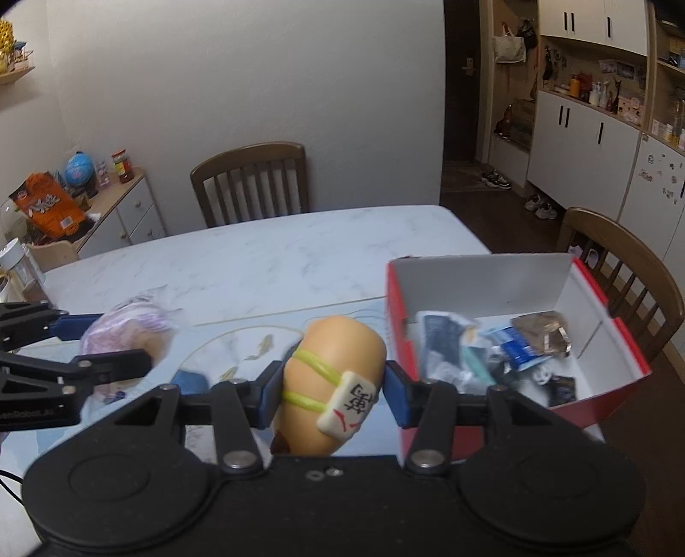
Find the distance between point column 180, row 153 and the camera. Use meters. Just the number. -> 1.101
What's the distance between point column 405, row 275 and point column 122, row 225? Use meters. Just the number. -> 1.042
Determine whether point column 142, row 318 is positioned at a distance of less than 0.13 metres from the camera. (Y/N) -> N
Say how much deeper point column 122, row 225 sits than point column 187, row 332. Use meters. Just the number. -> 0.486
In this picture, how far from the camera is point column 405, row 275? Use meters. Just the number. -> 0.381
